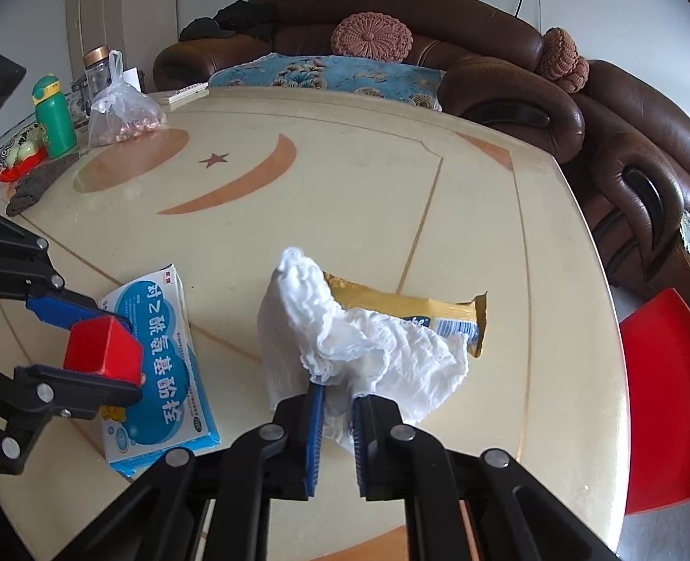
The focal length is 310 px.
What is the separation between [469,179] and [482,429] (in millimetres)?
278

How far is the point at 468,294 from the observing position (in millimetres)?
205

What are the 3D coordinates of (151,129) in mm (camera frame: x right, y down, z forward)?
(-334, -270, 406)

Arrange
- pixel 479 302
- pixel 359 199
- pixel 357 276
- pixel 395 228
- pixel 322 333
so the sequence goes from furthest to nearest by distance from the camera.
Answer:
pixel 359 199 > pixel 395 228 > pixel 357 276 > pixel 479 302 > pixel 322 333

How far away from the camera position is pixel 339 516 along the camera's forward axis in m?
0.11

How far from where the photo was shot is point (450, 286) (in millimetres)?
208

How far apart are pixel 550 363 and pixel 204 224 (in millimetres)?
289

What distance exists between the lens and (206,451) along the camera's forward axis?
0.12m

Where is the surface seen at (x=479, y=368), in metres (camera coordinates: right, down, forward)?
(0.082, 0.052, 0.166)

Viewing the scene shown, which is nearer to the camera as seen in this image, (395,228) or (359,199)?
(395,228)

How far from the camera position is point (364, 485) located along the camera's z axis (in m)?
0.07

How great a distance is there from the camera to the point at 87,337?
98 millimetres

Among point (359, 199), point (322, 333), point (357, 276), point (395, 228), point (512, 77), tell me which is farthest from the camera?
point (512, 77)

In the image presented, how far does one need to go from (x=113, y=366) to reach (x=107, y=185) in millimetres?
323

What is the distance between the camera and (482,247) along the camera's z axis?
24.1cm

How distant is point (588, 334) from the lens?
0.613ft

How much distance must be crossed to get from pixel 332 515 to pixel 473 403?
0.10m

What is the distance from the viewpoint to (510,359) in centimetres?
17.1

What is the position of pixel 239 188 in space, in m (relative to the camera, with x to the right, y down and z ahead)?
(-0.102, -0.090, 0.274)

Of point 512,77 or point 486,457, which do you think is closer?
point 486,457

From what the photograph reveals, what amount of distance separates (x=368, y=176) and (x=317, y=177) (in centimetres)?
5.3

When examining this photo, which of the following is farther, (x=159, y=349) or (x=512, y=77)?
(x=512, y=77)

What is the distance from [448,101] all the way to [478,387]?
95.1cm
